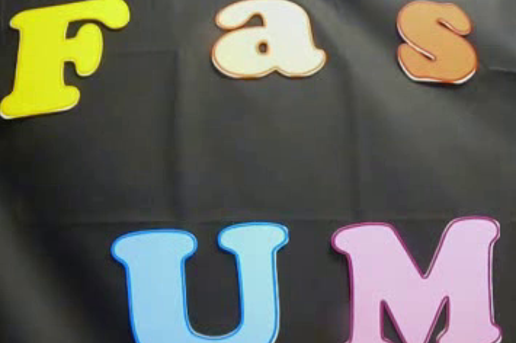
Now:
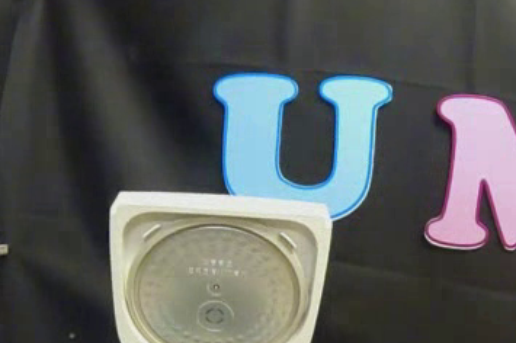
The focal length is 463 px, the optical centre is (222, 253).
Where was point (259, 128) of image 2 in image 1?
[163, 287]
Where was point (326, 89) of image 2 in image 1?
[224, 239]
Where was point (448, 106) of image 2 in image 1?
[341, 238]
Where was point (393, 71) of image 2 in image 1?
[285, 211]
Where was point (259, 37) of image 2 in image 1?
[152, 189]
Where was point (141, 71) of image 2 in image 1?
[31, 230]
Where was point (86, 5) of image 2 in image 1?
out of view
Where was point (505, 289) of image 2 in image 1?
out of view
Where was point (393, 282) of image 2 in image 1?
out of view
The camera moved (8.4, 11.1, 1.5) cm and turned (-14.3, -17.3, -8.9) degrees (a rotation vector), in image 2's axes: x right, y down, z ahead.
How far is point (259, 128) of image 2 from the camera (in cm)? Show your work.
In image 1: (163, 287)
Lens distortion: too large to triangulate
Estimated depth ≈ 81.5 cm
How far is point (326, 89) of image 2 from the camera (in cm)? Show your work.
In image 1: (224, 239)
Lens distortion: too large to triangulate
Estimated depth ≈ 76.4 cm
